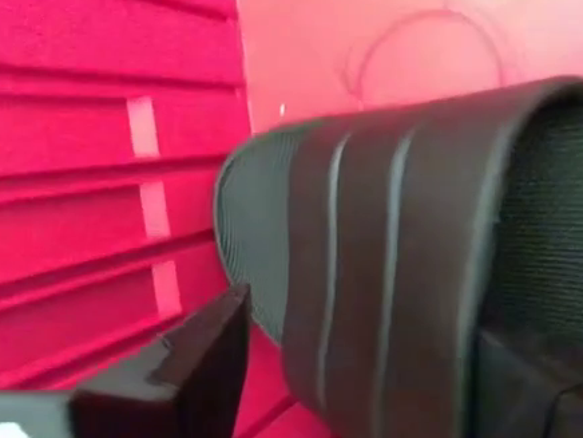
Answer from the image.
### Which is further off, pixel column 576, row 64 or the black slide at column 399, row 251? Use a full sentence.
For pixel column 576, row 64 versus the black slide at column 399, row 251, the deeper object is pixel column 576, row 64.

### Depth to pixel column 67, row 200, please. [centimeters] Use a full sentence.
Looking through the camera, pixel column 67, row 200 is about 12.8 cm away.

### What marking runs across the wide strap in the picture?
Two thin, lighter stripes run across the dark strap.

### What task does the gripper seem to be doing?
It seems to be picking up or placing a piece of footwear.

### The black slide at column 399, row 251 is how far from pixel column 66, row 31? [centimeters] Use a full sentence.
Pixel column 66, row 31 and the black slide at column 399, row 251 are 11.6 cm apart.

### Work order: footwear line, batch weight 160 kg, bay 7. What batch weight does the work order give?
160 kg

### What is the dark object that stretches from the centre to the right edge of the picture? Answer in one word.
Sandal

